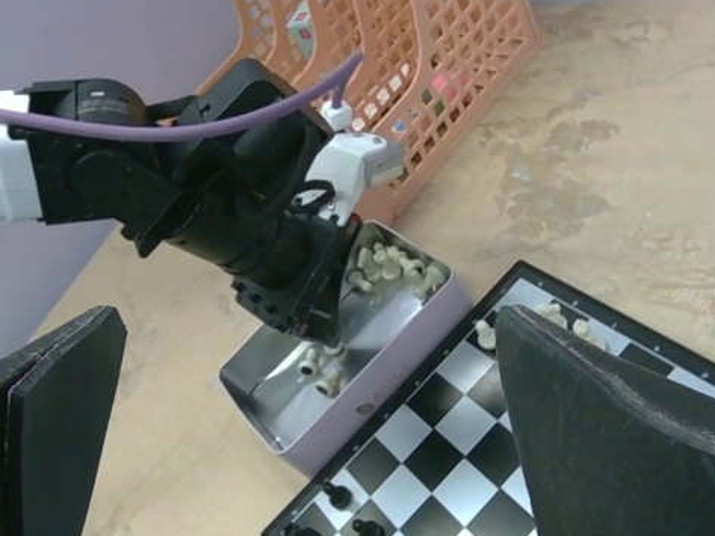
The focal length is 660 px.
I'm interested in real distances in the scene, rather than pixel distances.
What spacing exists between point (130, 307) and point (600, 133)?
532mm

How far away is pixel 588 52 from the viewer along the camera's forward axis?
0.647 meters

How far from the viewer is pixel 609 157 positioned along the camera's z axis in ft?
1.822

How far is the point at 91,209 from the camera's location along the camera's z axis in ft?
1.132

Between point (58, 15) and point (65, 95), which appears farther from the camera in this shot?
point (58, 15)

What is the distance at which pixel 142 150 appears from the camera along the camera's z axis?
338 millimetres

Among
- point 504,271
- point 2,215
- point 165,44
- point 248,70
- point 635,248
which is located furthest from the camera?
point 165,44

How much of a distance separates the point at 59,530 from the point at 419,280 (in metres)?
0.447

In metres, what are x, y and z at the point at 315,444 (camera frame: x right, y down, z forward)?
(-0.032, 0.128, 0.478)

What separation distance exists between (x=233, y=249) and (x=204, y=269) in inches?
12.92

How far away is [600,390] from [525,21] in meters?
0.637

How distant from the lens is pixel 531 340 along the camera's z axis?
0.129 meters

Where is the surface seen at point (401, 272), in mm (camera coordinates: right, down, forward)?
(37, 4, 574)

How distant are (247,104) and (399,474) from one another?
266 mm

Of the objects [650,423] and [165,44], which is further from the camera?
[165,44]

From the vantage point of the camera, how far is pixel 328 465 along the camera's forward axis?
1.589 ft

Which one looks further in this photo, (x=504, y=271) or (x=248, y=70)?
(x=504, y=271)

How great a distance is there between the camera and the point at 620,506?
0.306 ft

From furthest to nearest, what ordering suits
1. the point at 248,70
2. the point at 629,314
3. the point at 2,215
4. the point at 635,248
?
the point at 635,248
the point at 629,314
the point at 248,70
the point at 2,215

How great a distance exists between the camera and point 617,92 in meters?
0.595

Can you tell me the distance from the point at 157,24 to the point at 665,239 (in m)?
0.735

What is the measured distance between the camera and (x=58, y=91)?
341mm

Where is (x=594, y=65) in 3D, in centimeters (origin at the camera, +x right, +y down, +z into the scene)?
(22.3, -19.2, 63.0)
